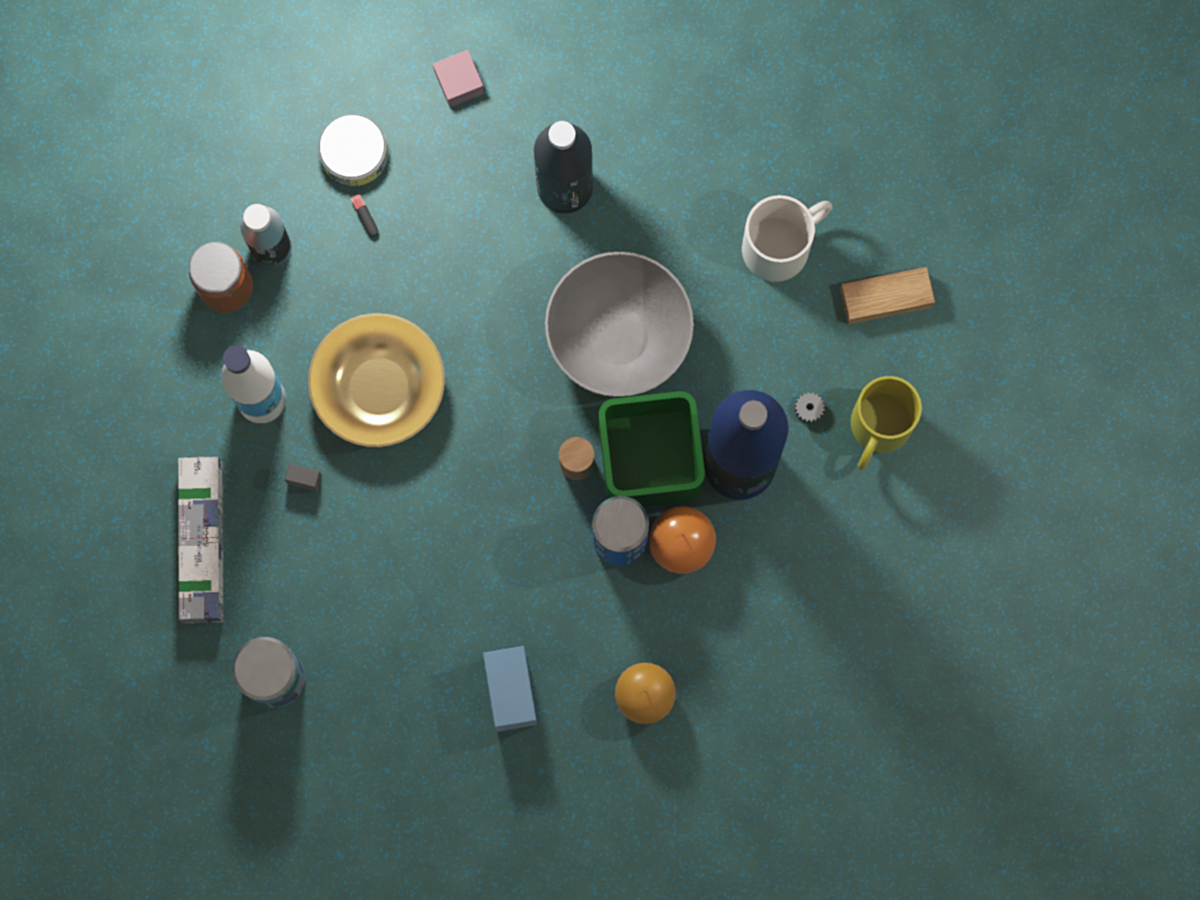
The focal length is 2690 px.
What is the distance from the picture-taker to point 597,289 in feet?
10.860

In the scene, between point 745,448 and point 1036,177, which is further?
point 1036,177

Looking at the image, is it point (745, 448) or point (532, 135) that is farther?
point (532, 135)

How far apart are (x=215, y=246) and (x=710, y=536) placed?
27.14 inches

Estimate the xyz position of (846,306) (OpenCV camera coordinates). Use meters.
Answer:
(0.303, -0.176, 3.302)

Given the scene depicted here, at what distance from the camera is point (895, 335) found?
10.881 feet

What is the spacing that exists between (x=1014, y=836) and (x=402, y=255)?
1027 millimetres

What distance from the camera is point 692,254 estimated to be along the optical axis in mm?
3336

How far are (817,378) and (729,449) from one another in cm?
30.6

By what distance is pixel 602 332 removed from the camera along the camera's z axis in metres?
3.314

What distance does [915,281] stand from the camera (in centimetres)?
330.2

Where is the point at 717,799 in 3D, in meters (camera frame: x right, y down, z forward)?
(0.140, 0.417, 3.211)

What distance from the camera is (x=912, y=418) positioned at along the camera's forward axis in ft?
10.730

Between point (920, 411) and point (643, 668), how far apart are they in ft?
1.475

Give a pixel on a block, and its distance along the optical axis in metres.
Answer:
[303, 477], 3.253 metres

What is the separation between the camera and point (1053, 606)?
325.3 cm

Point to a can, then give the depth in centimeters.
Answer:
(620, 530), 314.9 centimeters

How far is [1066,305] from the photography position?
332.3 centimetres
